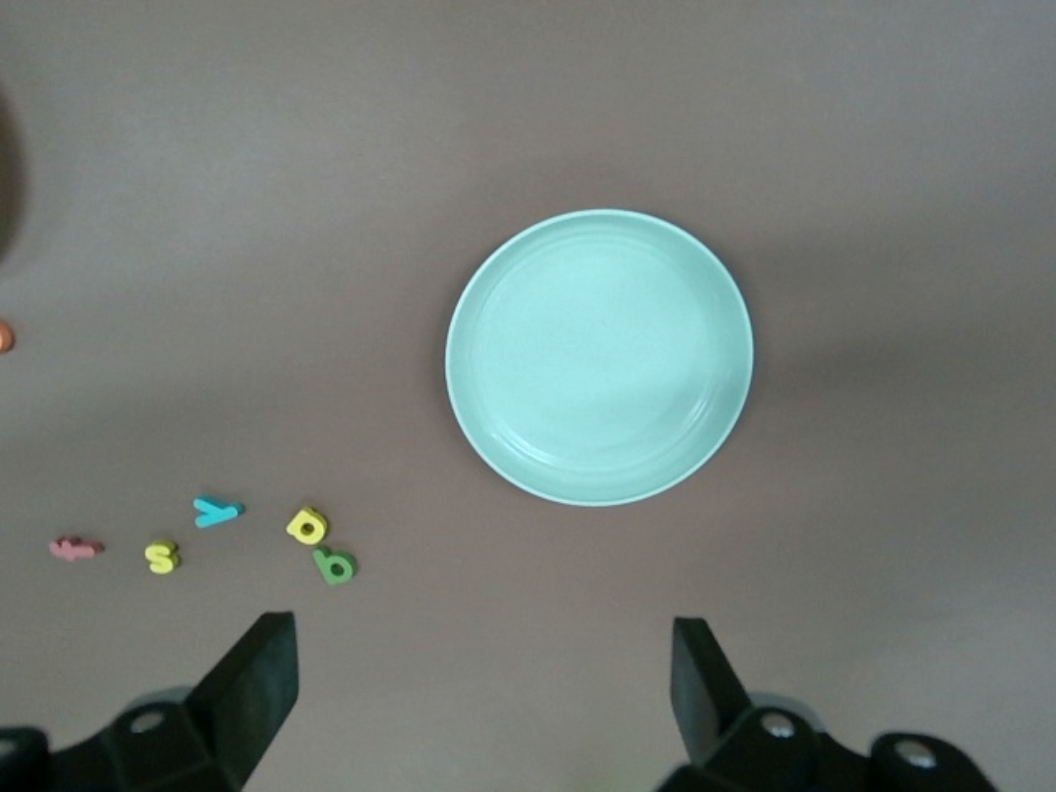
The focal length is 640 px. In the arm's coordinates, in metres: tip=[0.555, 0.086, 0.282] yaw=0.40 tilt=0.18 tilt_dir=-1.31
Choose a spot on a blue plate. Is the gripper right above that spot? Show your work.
Blue plate: pixel (599, 339)
Where the gripper would land: (521, 366)
Offset right in the picture ≈ 0.051 m
Offset up in the picture ≈ 0.019 m
Picture right, in the arm's axes = (cos(yaw), sin(yaw)) = (cos(0.40), sin(0.40)) = (0.921, 0.389)
Picture up, in the arm's axes = (-sin(yaw), cos(yaw)) = (-0.389, 0.921)
Move = offset right × picture right + offset up × picture up = 0.051 × (0.921, 0.389) + 0.019 × (-0.389, 0.921) = (0.040, 0.037) m
New position = tip + move = (0.555, 0.086) + (0.040, 0.037) = (0.595, 0.123) m
Length of the move = √(0.040² + 0.037²) = 0.054 m
Lined up (within 0.02 m)? 0.054 ≥ 0.02, so no
